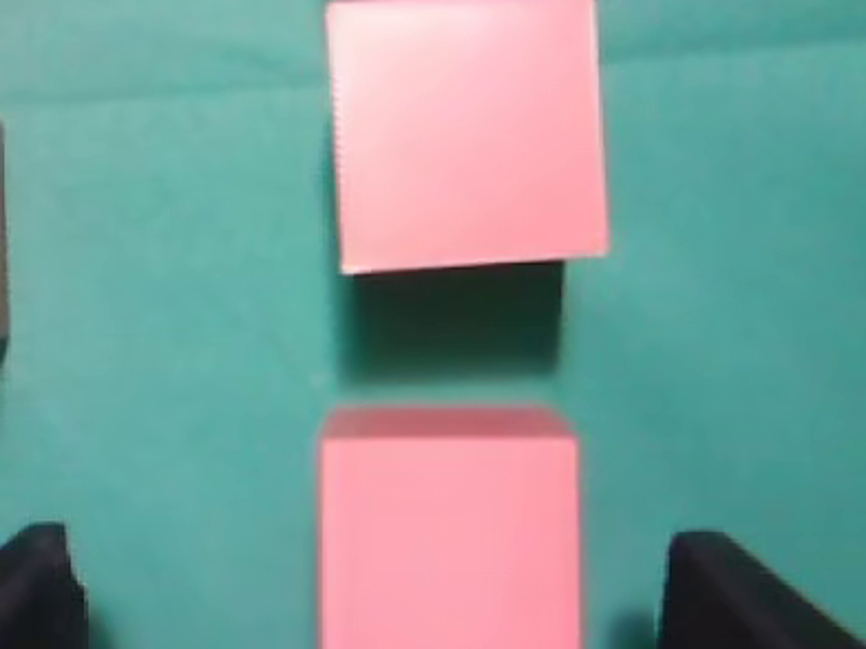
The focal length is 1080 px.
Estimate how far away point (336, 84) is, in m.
0.120
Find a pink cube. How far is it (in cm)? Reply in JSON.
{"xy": [451, 519], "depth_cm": 12.1}
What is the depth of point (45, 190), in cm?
15.0
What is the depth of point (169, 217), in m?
0.150
